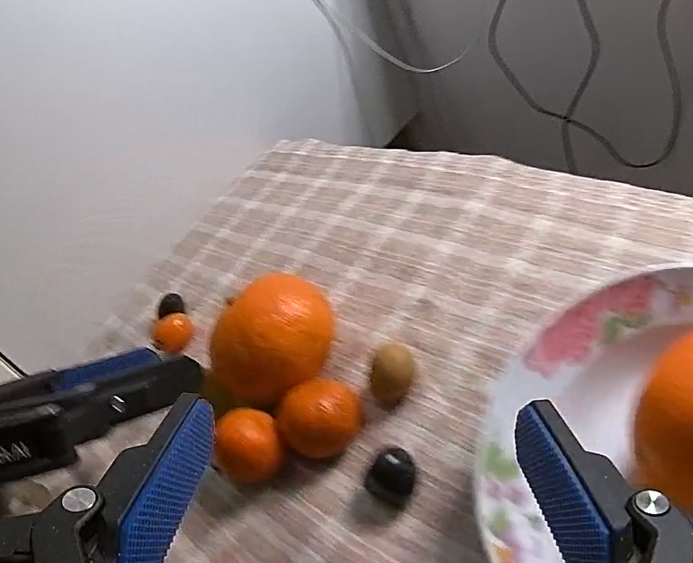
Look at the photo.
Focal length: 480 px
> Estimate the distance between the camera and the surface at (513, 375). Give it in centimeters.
18.5 cm
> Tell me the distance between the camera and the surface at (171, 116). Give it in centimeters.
41.7 cm
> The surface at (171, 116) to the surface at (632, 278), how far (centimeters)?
40.5 cm
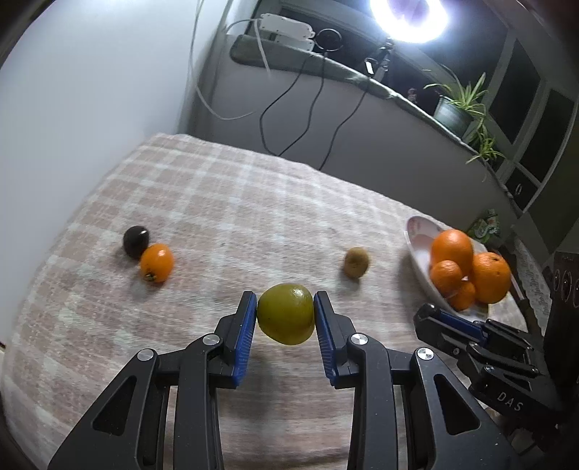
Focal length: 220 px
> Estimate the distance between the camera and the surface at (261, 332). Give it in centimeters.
13.7 cm
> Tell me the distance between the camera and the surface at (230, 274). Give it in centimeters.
16.2 cm
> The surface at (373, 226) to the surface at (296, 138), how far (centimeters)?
36.7 cm
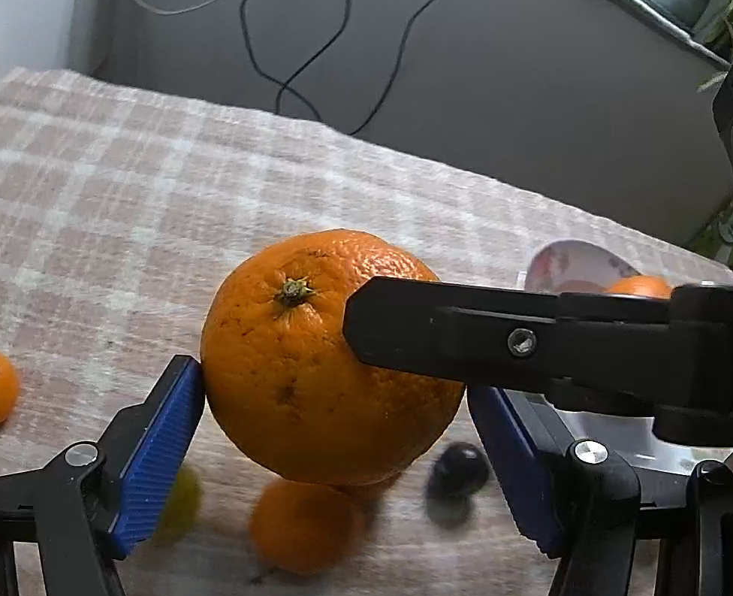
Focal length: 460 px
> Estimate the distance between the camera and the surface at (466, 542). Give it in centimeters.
17.7 cm
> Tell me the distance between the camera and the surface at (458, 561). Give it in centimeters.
17.0 cm
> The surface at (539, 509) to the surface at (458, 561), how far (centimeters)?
12.4 cm
